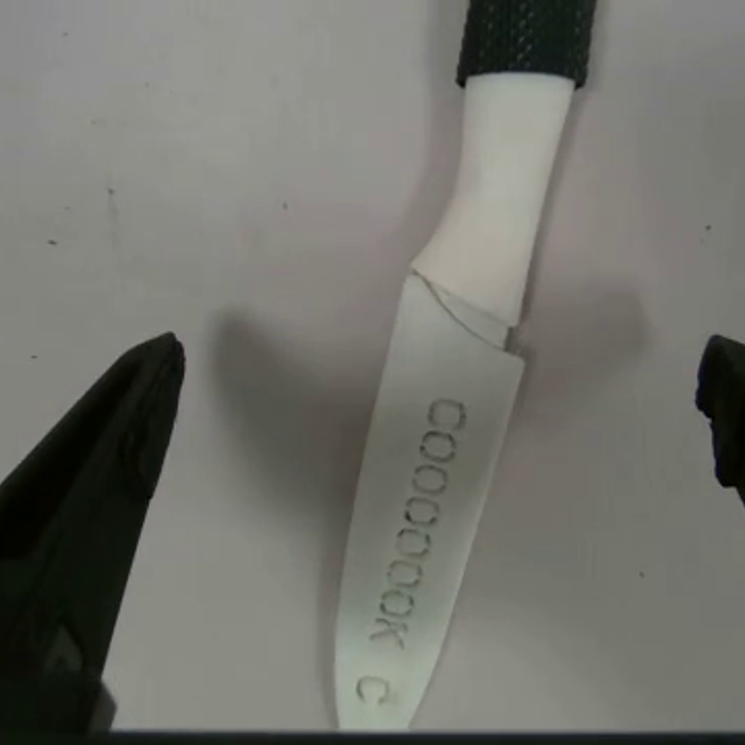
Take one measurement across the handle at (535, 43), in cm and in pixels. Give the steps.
Actual span ≈ 2.2 cm
Edge pixels: (464, 43), (588, 43)
Apparent span = 588 - 464 = 124 px
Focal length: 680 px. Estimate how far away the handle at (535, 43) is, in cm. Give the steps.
Depth = focal length · actual span / apparent span = 680 · 2.2 / 124 = 12.1 cm
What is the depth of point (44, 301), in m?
0.141
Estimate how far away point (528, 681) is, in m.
0.156
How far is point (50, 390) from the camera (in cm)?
14.5
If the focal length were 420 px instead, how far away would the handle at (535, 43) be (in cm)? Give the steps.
Depth = focal length · actual span / apparent span = 420 · 2.2 / 124 = 7.5 cm
